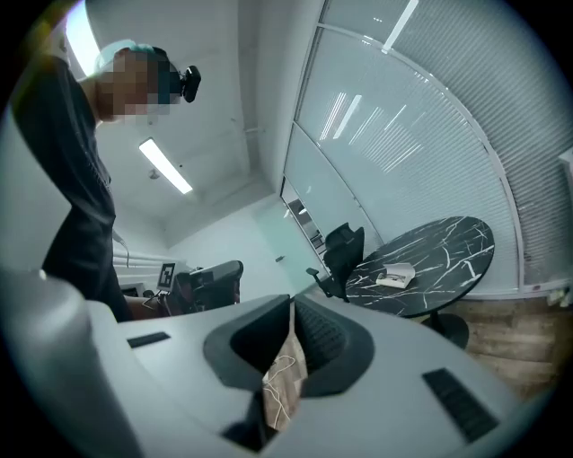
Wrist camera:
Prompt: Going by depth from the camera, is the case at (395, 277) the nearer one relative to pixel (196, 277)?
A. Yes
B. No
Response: B

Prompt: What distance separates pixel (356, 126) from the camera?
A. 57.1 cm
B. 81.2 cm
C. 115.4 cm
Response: B

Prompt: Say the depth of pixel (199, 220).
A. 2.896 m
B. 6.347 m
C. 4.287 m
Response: A

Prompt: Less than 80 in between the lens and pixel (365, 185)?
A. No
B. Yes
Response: B

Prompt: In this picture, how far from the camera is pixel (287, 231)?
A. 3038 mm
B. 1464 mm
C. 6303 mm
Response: A

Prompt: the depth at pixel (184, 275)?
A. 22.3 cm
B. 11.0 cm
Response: A

